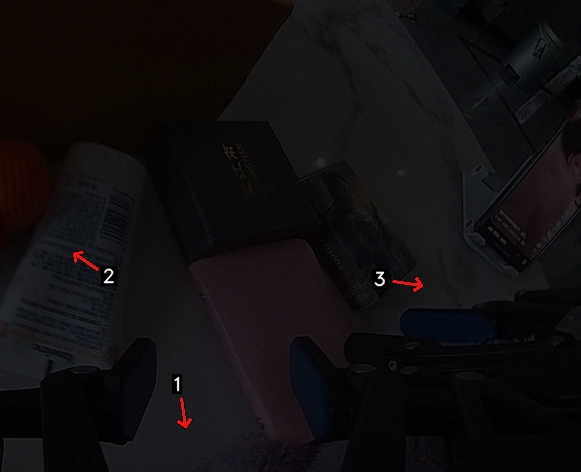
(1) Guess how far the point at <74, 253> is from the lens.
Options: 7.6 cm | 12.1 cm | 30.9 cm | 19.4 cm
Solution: 19.4 cm
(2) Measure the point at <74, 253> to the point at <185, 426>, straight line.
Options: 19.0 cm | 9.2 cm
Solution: 9.2 cm
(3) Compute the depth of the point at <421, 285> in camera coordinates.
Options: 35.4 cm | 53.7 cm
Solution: 35.4 cm
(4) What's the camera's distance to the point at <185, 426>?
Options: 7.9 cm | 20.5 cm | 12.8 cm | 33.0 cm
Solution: 20.5 cm
